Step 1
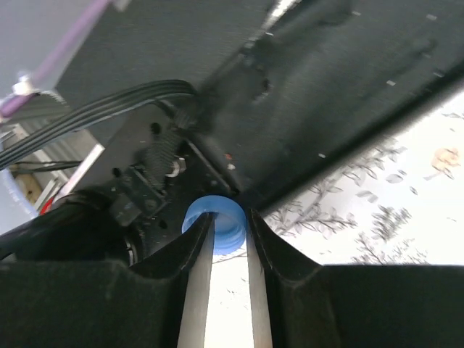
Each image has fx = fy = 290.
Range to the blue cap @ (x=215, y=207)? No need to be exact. approximately 147 mm
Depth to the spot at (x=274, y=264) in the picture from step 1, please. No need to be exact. approximately 76 mm
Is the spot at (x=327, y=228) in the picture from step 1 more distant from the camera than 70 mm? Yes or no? yes
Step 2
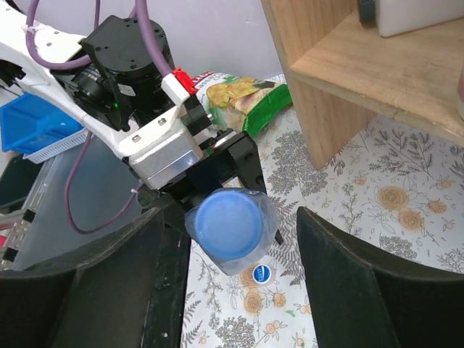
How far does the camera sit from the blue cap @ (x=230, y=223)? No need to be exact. approximately 129 mm
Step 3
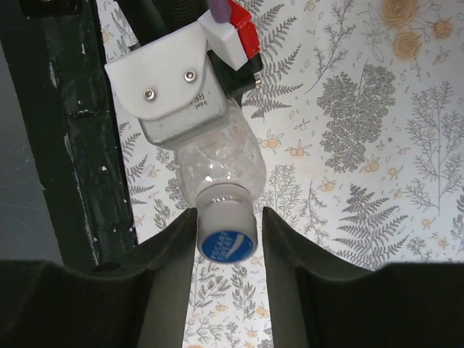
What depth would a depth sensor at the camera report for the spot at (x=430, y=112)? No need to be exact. approximately 335 mm
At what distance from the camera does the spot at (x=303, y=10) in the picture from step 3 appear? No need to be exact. approximately 312 mm
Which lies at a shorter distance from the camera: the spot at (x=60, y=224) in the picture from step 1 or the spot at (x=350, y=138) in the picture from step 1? the spot at (x=350, y=138) in the picture from step 1
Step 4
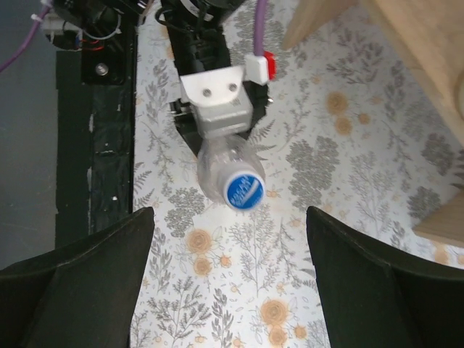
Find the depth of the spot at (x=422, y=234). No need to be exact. approximately 463 mm
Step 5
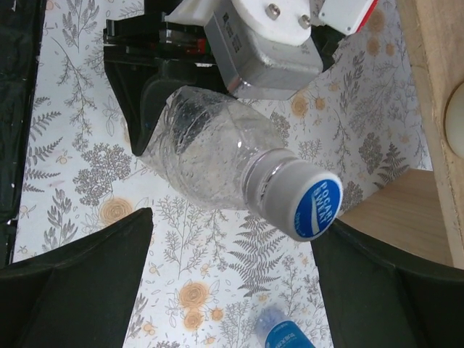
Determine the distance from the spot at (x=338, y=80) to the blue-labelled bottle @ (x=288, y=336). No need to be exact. approximately 405 mm
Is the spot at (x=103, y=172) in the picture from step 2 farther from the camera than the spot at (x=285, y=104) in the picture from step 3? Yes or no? yes
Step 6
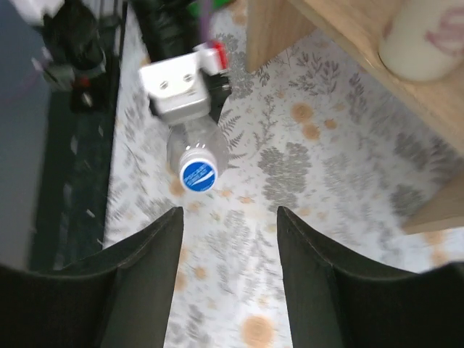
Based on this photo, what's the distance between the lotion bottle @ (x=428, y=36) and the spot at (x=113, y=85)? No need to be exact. approximately 492 mm
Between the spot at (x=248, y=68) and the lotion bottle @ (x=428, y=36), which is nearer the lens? the lotion bottle @ (x=428, y=36)
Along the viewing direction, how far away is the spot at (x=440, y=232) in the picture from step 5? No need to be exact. approximately 379 mm
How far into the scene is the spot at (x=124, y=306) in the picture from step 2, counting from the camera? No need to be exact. approximately 97 mm
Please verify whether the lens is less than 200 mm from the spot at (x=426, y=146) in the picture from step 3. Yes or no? no
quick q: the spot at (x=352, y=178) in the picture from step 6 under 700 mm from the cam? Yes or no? yes
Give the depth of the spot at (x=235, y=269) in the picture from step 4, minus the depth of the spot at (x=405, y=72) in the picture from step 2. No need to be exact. 210 mm
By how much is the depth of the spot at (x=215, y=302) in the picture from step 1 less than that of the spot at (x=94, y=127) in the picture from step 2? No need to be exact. 276 mm
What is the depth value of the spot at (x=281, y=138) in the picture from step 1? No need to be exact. approximately 136 mm
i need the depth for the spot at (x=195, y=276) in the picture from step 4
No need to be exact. approximately 467 mm
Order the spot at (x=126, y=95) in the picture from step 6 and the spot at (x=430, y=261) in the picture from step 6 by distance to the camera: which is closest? the spot at (x=430, y=261) in the picture from step 6
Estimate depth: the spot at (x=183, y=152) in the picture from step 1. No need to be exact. approximately 152 mm
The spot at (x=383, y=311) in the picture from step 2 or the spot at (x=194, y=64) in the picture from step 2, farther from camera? the spot at (x=194, y=64) in the picture from step 2
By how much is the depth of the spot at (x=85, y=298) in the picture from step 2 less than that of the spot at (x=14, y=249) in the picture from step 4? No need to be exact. 387 mm
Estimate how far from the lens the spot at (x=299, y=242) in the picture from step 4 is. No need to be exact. approximately 474 mm
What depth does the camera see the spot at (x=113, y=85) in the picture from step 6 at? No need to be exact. approximately 533 mm
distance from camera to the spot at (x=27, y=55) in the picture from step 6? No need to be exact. approximately 555 mm
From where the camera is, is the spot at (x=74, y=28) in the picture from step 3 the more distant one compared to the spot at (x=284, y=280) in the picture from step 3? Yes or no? yes
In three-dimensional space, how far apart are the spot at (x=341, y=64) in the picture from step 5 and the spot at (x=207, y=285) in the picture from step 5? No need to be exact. approximately 413 mm
